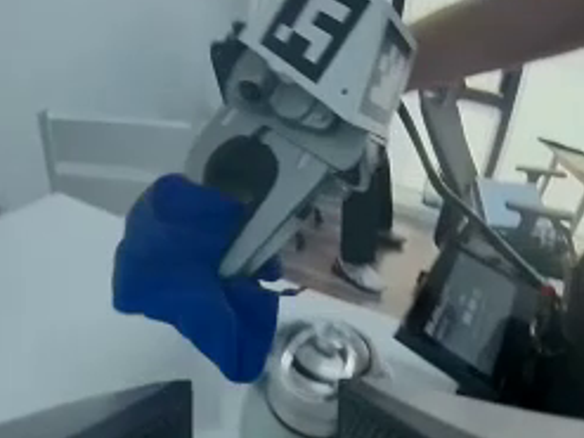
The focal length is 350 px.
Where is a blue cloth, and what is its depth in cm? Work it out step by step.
Pixel: (180, 223)
Edge pixels: (174, 326), (243, 215)
Apparent span = √((243 - 174)² + (326 - 215)²) = 131 px
Physical span ≈ 7.8 cm
Depth = focal length · physical span / apparent span = 350 · 7.8 / 131 = 20.8 cm
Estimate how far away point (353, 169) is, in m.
0.21
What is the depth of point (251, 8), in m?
2.32
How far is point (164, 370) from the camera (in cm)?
28.2
